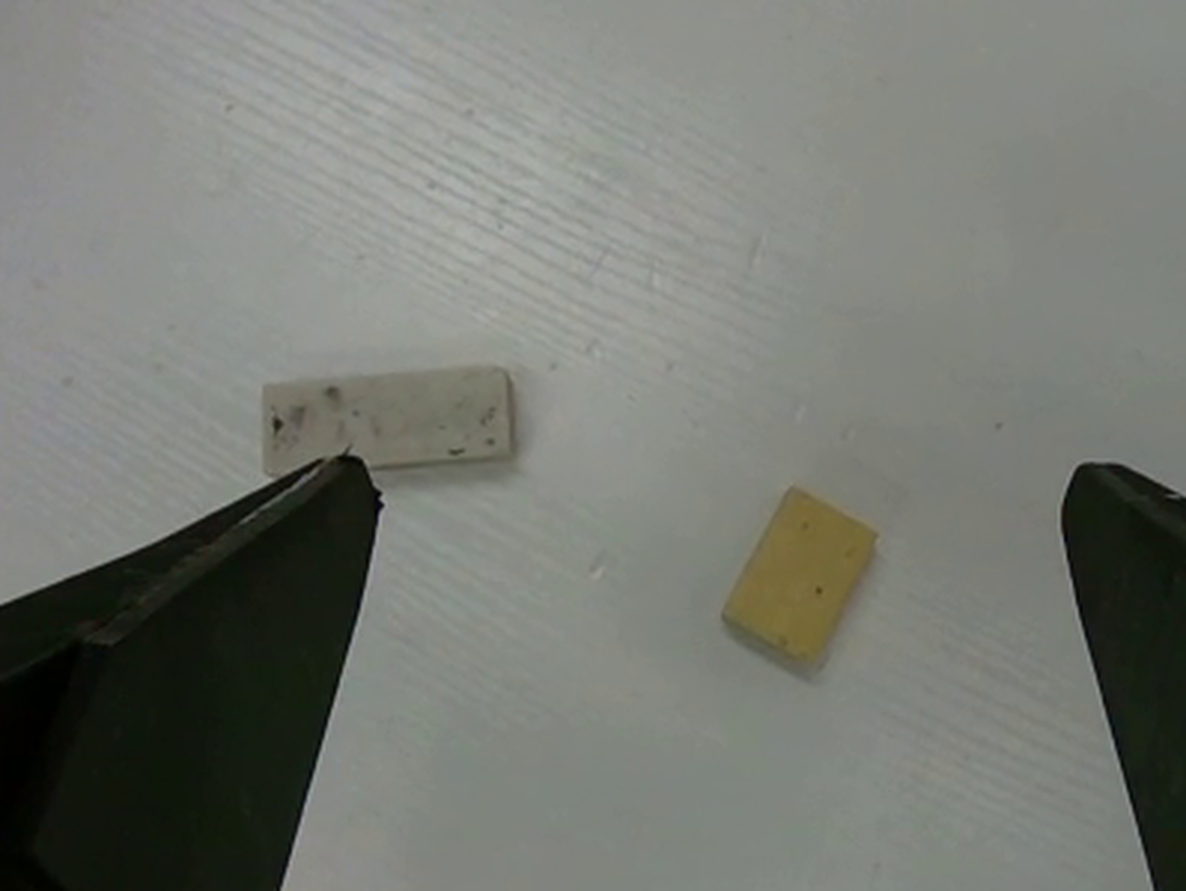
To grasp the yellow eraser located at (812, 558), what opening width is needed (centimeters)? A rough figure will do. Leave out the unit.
2
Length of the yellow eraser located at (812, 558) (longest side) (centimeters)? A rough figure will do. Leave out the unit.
3
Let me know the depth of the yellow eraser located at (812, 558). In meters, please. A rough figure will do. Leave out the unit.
0.25
